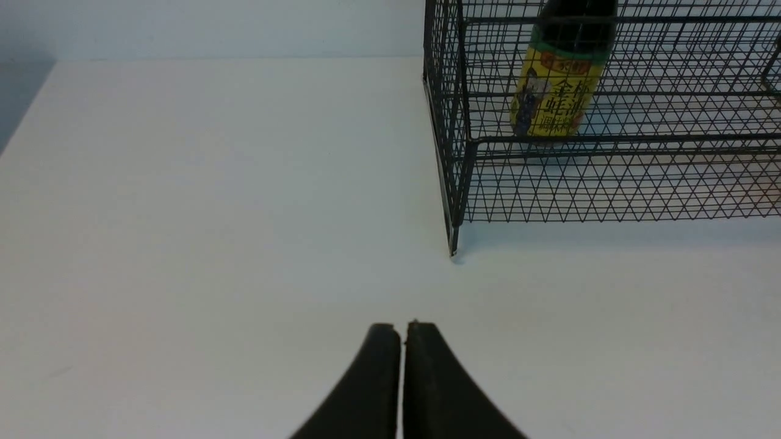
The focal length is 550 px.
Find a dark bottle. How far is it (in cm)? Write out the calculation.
Location: (570, 44)
Edge pixels: (526, 56), (599, 76)
Apparent span = sqrt((599 - 526)^2 + (76 - 56)^2) = 76 px
Real span ≈ 5.2 cm
Depth = focal length * real span / apparent span = 550 * 5.2 / 76 = 37.6 cm
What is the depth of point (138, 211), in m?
0.422
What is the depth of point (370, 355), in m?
0.098
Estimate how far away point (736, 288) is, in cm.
39.6
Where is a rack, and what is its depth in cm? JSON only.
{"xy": [587, 174], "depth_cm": 46.7}
